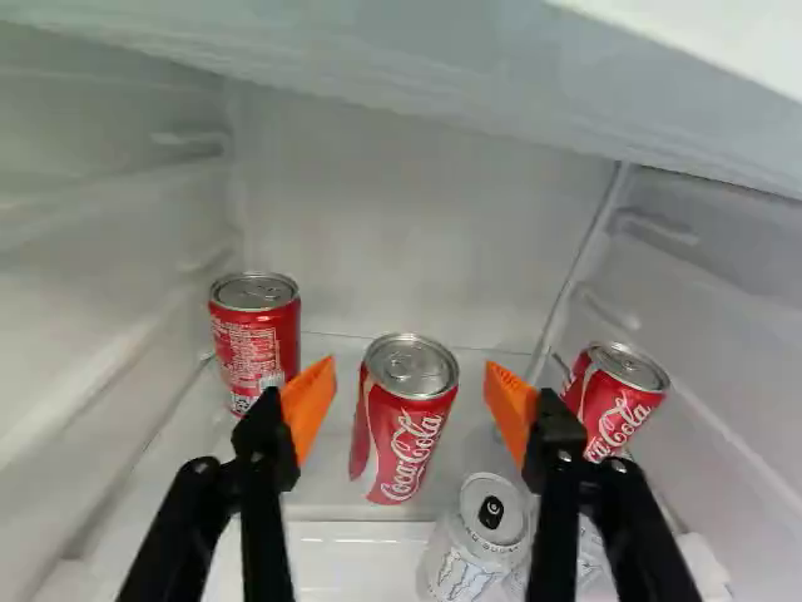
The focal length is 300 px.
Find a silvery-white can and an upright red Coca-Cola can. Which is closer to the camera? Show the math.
Silvery-white can: pixel (489, 533), depth ≈ 21.1 cm
Upright red Coca-Cola can: pixel (404, 427), depth ≈ 15.8 cm
Comparison: 15.8 < 21.1
Closer: upright red Coca-Cola can
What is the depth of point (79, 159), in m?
0.13
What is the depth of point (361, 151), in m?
0.28
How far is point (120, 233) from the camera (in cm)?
15.8
